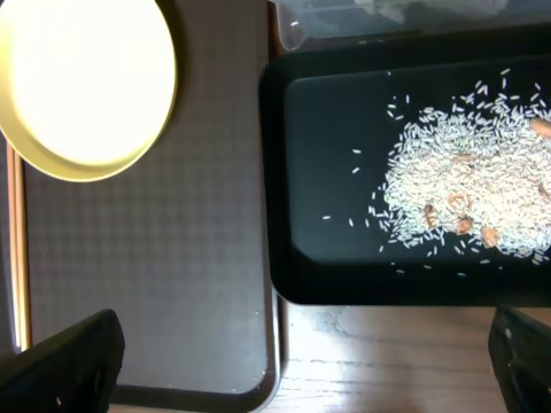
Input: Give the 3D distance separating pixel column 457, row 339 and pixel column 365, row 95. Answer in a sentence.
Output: My estimate is 0.211 m.
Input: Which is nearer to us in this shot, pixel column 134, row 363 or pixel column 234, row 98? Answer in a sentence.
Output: Pretty sure it's pixel column 234, row 98.
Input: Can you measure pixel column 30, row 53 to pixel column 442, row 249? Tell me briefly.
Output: About 0.396 m.
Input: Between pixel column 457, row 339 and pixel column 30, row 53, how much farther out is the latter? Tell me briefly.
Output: Something like 0.050 m.
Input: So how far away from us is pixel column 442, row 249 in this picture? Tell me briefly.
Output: Approximately 0.288 m.
